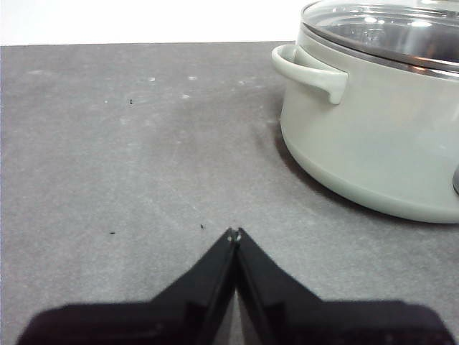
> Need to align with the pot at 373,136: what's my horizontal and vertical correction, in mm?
right 101; up 13
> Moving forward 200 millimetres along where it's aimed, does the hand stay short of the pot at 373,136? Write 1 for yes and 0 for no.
0
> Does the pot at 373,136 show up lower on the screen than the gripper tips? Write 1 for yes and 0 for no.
0
